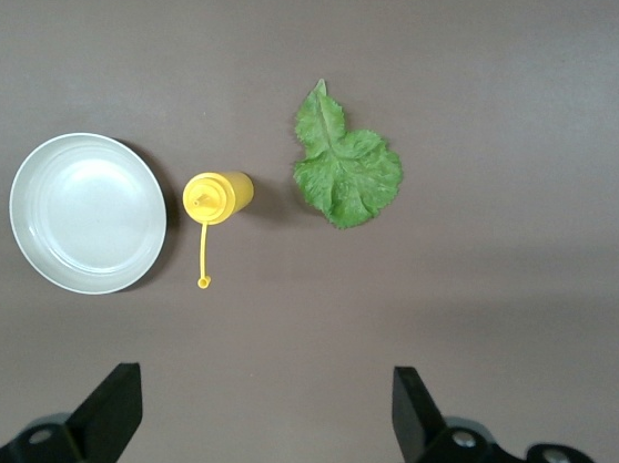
**If a sideways scanning beam hits the leaf after the yellow bottle at pixel (x=213, y=195), is it travelling toward the left or right?**
right

**Working left-to-right across the frame, which of the leaf and the yellow bottle at pixel (x=213, y=195) gets handled last, the leaf or the yellow bottle at pixel (x=213, y=195)?**
the leaf

